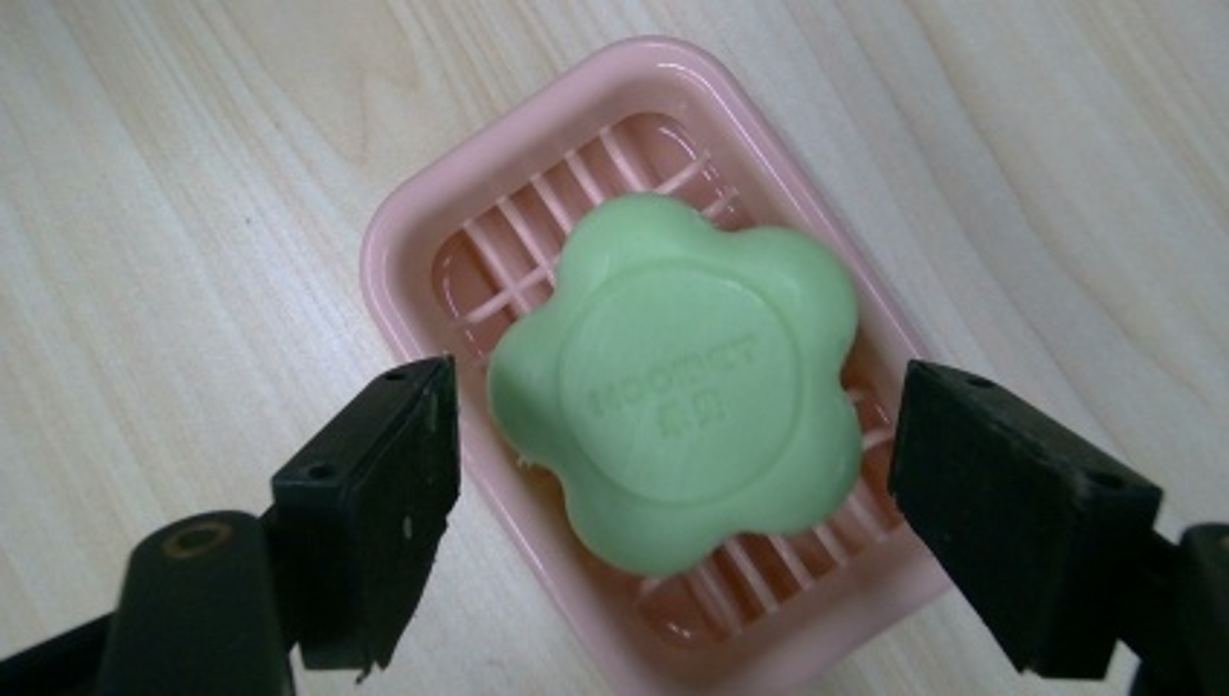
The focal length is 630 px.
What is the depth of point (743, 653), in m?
0.122
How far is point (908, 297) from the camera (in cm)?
14.9
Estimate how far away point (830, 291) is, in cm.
9.9
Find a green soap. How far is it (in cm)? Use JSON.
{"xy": [668, 395], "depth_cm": 9.9}
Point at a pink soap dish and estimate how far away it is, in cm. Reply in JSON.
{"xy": [642, 123], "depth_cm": 13.1}
